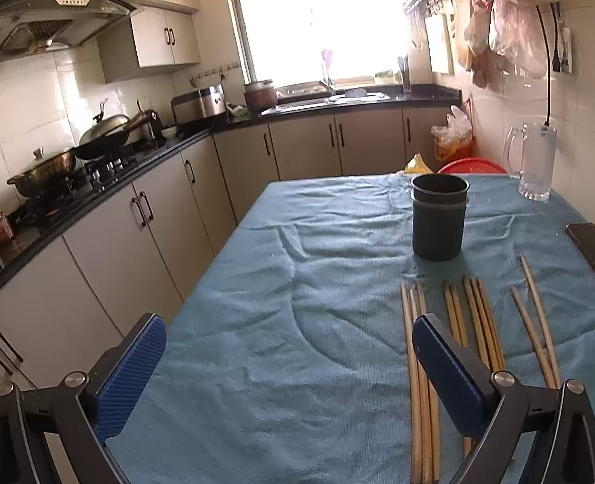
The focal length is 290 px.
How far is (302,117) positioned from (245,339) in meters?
1.399

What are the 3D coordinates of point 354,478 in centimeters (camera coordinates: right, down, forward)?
(4.5, 18.2, 16.8)

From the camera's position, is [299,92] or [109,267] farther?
[299,92]

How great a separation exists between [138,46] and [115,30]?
0.684ft

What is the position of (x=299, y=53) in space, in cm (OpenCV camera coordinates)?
(2.2, -137.1, 182.0)

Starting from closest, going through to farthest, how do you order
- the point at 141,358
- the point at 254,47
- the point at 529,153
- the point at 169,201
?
the point at 141,358 < the point at 529,153 < the point at 169,201 < the point at 254,47

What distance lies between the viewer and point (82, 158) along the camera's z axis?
3.446 ft

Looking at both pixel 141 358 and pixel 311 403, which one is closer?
pixel 141 358

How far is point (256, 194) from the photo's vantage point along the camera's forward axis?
1791 millimetres

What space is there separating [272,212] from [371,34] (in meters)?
1.845

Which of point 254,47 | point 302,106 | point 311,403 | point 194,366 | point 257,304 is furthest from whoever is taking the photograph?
point 254,47

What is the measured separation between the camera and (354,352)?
0.914 feet

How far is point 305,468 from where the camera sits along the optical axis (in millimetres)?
181

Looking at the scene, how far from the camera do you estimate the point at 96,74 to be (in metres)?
1.214

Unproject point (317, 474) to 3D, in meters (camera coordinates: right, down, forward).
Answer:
(0.016, 0.181, 0.176)

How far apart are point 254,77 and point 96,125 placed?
131.1 cm

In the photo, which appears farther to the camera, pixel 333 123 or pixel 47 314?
pixel 333 123

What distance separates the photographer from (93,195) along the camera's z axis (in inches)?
32.50

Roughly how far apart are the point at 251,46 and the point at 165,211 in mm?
1495

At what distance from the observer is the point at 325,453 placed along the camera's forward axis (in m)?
0.192

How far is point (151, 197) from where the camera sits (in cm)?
111.5

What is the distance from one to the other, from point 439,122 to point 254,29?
1.502 m

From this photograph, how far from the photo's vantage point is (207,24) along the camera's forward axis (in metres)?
1.666
